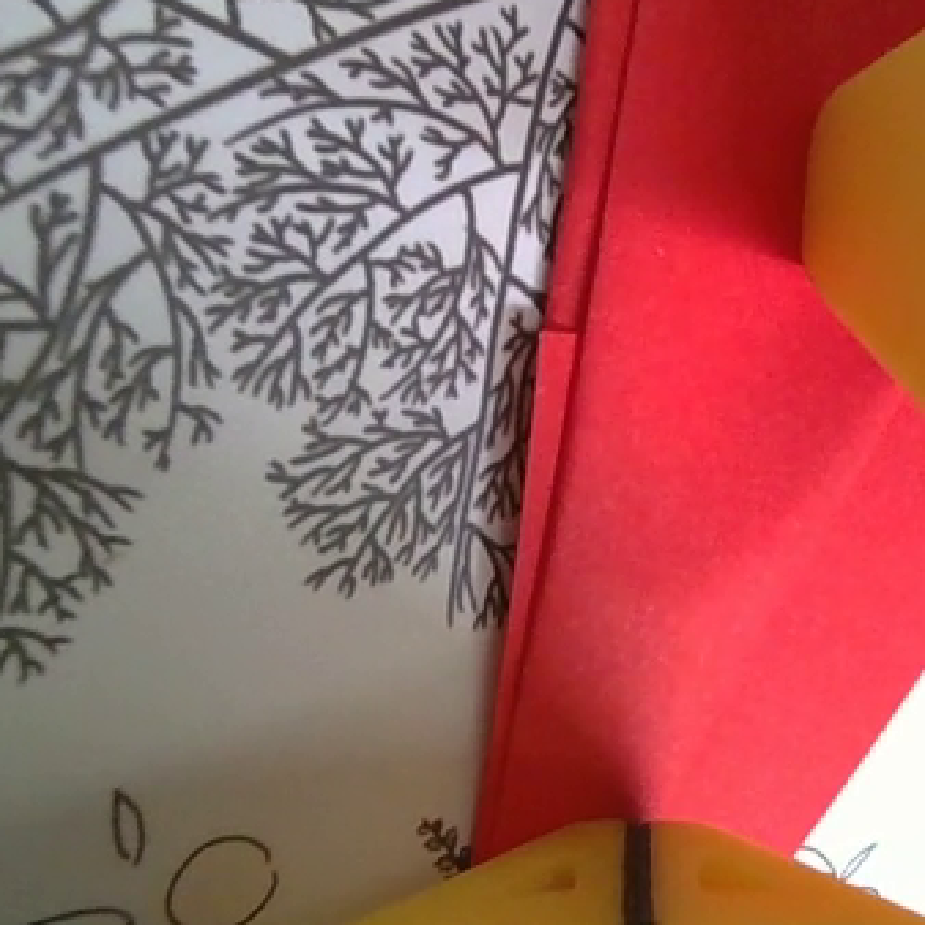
How far are you from the red paper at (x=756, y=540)? Measure from the fingertips. Measure in inches. Reply in plain English.
=> Roughly 1.2 in.
